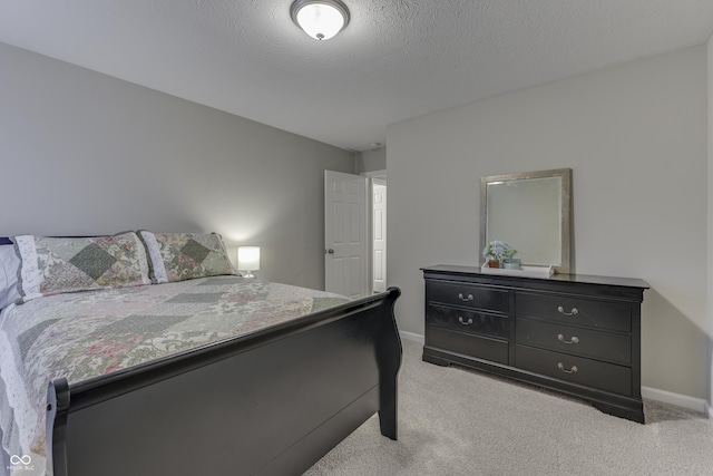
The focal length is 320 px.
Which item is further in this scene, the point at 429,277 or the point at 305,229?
the point at 305,229

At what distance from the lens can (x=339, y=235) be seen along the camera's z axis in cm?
446

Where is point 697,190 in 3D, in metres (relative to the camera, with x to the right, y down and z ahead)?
(2.20, -0.31, 2.09)

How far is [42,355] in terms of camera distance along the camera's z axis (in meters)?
1.04

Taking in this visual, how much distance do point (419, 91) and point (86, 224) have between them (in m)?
2.83

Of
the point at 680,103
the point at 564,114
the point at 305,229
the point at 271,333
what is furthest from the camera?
the point at 305,229

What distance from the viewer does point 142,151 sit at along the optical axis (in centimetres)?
273

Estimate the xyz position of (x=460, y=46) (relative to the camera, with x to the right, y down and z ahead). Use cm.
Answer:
(67, -124, 210)

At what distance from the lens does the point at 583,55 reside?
2.20 m

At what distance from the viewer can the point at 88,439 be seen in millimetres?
759

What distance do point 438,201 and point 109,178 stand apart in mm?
2850

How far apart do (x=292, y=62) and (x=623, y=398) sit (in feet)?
10.1

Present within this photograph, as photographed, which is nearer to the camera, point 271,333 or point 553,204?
point 271,333

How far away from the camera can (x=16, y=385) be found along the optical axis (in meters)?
1.12

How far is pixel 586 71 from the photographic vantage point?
8.00 ft

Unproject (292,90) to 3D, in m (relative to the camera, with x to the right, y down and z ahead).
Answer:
(-0.54, -1.25, 2.75)

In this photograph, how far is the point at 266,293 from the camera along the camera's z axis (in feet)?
6.09

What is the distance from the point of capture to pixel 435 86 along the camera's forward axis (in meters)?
2.68

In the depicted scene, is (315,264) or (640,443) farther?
(315,264)

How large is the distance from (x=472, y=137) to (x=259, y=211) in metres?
2.34

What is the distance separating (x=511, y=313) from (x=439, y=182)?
56.1 inches

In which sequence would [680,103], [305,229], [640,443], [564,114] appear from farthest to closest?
[305,229]
[564,114]
[680,103]
[640,443]

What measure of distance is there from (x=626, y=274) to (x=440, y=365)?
1.53 m
